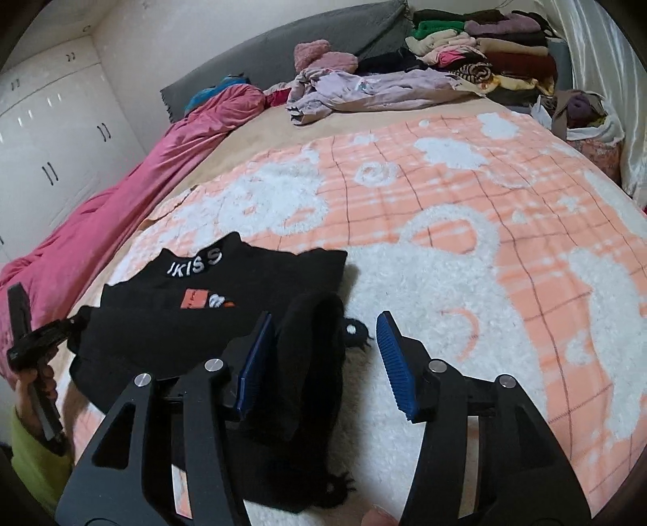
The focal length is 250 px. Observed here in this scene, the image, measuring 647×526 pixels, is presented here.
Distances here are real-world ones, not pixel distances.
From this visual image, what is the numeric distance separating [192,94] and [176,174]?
4.909 ft

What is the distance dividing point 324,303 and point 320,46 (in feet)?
5.594

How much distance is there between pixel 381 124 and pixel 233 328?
526 mm

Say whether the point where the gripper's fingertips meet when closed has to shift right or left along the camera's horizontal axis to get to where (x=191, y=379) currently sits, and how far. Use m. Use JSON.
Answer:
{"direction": "left", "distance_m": 0.044}

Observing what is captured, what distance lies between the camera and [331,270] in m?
0.200

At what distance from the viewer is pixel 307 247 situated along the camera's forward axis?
0.856 ft

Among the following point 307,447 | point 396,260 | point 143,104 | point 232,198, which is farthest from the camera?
point 143,104

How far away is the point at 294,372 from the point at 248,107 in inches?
61.45

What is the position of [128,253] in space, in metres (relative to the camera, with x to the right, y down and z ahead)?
(-0.473, -0.011, 0.470)

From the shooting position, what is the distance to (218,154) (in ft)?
2.787

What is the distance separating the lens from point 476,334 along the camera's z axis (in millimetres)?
138

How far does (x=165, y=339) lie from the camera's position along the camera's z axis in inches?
6.25

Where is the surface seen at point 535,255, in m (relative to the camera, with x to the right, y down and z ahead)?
(0.183, -0.002, 0.156)

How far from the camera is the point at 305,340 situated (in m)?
0.122

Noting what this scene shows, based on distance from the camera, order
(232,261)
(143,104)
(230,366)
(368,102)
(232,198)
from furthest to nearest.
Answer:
(143,104) → (368,102) → (232,198) → (232,261) → (230,366)

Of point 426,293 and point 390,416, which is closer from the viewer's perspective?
point 390,416

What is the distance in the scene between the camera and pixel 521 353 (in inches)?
4.45

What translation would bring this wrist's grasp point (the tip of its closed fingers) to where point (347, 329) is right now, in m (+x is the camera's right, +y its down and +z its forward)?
(0.017, 0.018, 0.052)

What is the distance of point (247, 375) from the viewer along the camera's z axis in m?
0.075

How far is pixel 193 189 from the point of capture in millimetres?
595

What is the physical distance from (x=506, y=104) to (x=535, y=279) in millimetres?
1402

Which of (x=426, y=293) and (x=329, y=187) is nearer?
(x=426, y=293)

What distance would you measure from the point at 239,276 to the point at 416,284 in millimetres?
166

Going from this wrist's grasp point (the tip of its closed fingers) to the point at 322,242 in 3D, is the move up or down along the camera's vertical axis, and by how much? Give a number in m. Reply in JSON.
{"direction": "up", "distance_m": 0.053}

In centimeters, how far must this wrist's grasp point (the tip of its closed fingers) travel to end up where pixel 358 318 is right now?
6.2

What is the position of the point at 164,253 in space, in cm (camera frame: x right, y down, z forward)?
(-23.5, -0.6, 31.5)

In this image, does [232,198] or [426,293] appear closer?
[426,293]
